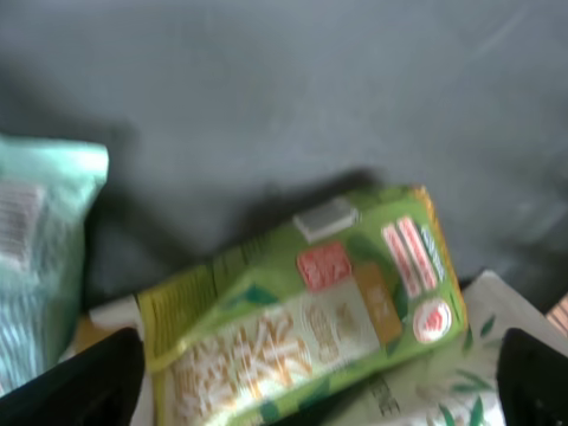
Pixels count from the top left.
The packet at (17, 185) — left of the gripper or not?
Yes

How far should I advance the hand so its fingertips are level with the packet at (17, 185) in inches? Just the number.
2.0

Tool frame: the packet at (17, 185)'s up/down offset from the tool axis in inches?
up: 0.9

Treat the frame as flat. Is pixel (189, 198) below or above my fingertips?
Above

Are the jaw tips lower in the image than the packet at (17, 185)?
Yes

